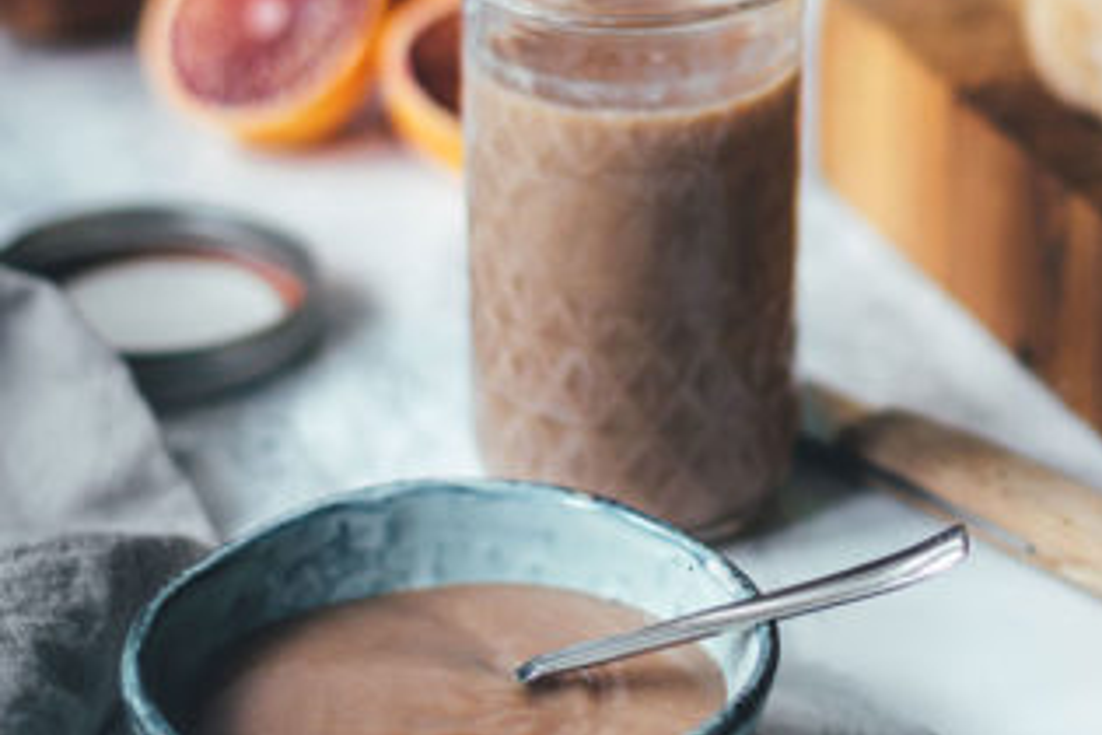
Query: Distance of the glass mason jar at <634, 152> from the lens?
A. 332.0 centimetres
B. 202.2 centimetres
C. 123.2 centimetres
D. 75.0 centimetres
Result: D. 75.0 centimetres
